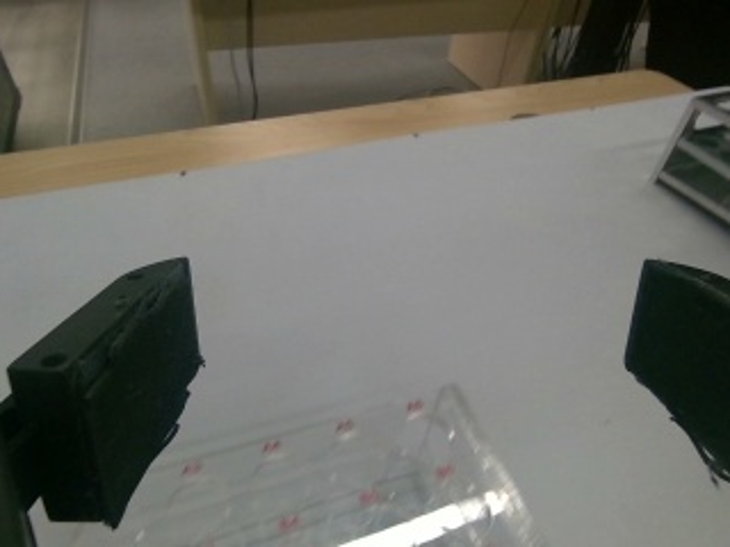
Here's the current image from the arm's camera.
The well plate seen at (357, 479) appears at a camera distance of 150mm.
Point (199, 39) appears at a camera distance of 1397mm.
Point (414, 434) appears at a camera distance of 162mm.
